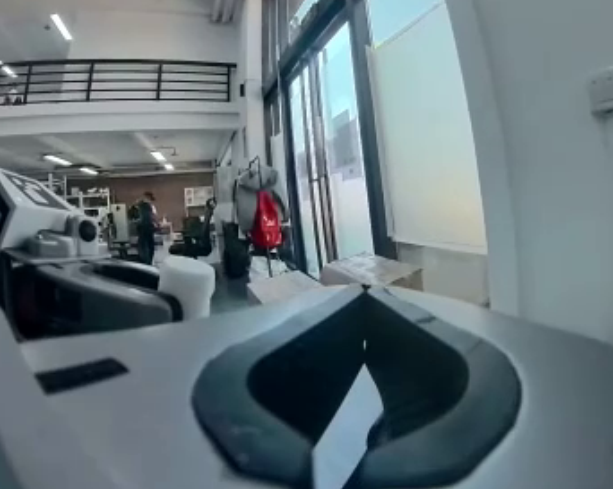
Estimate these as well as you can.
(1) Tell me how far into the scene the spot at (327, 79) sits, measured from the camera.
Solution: 199.2 centimeters
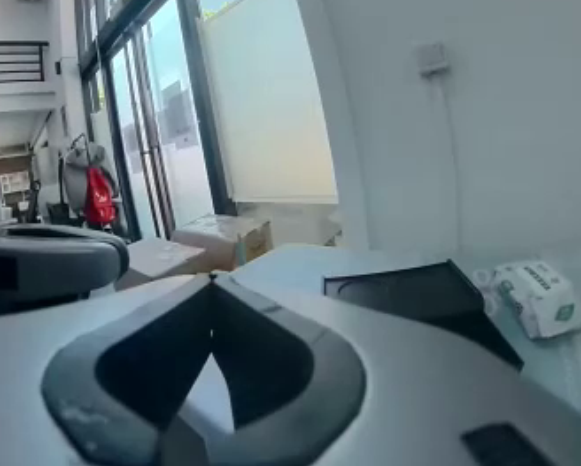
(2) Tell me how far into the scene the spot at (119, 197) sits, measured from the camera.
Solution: 260.7 centimeters
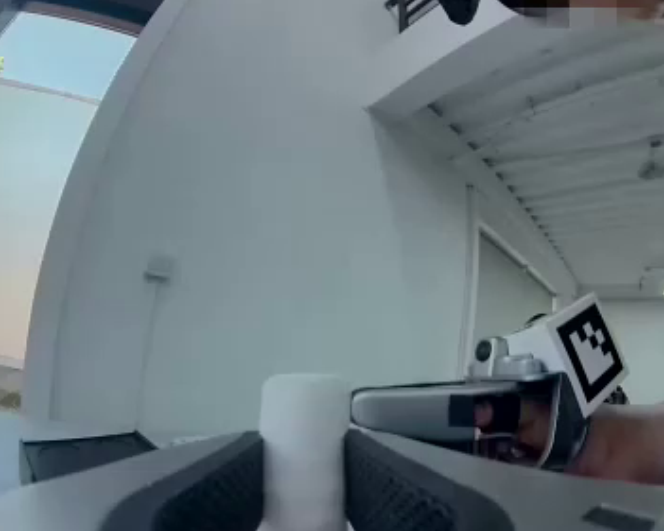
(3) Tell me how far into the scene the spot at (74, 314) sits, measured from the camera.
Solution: 65.5 centimeters
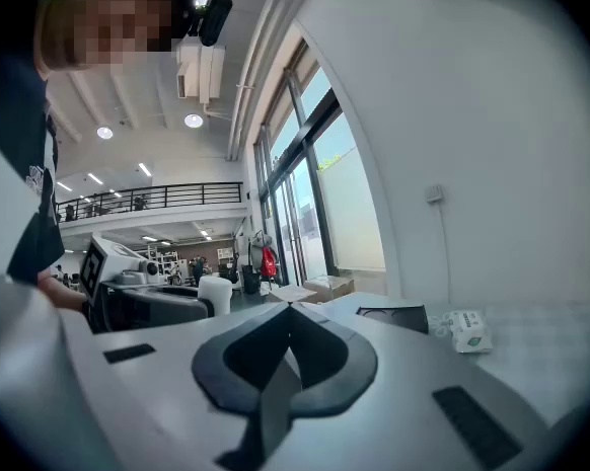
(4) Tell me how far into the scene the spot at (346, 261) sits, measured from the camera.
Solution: 170.9 centimeters
